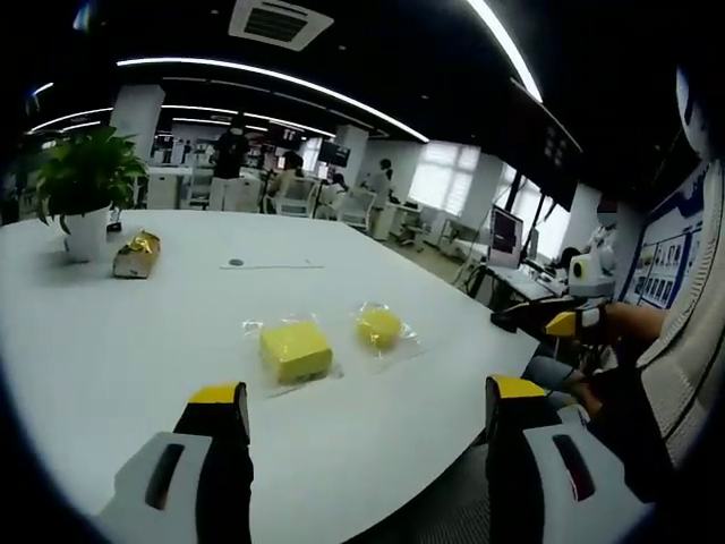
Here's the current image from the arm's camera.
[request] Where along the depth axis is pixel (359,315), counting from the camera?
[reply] 504mm
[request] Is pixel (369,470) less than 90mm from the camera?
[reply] nope
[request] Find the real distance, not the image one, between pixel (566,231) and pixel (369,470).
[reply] 4914mm
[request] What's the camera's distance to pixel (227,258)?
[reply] 559mm
